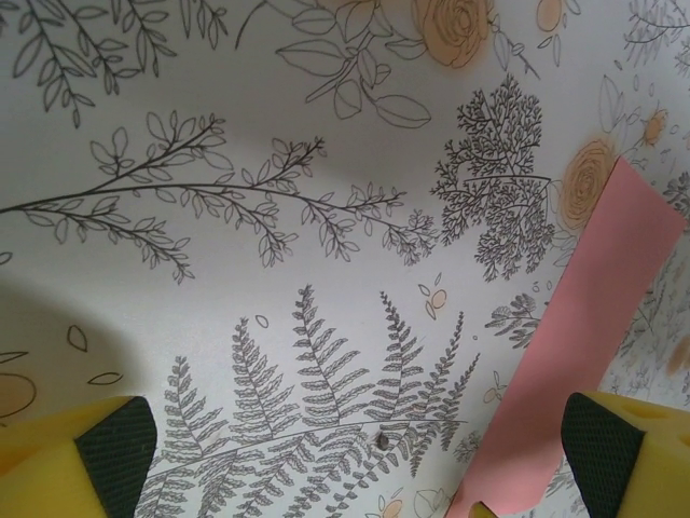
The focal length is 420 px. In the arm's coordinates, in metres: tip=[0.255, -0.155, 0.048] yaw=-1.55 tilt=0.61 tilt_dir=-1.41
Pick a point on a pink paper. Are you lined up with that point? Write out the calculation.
Pink paper: at (633, 231)
Spot straight below the gripper: (285, 342)
Gap right in the picture ≈ 0.204 m
Gap up in the picture ≈ -0.005 m (measured in the arm's xy plane; from this camera angle, the point appears above the landing spot)
Picture right, in the arm's axes = (cos(yaw), sin(yaw)) = (cos(-1.55), sin(-1.55)) = (0.021, -1.000)
Picture up, in the arm's axes = (-sin(yaw), cos(yaw)) = (1.000, 0.021)
Move = gap right · picture right + gap up · picture up = 0.204 · (0.021, -1.000) + (-0.005) · (1.000, 0.021) = (-0.001, -0.204) m
New position = tip + move = (0.255, -0.155) + (-0.001, -0.204) = (0.254, -0.359) m
Length of the move = √((-0.001)² + (-0.204)²) = 0.204 m
Lined up (within 0.02 m)? 0.204 ≥ 0.02, so no
